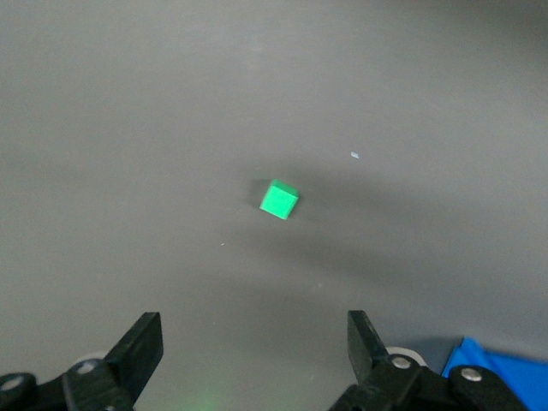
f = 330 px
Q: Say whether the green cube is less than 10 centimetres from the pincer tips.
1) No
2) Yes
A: 1) No
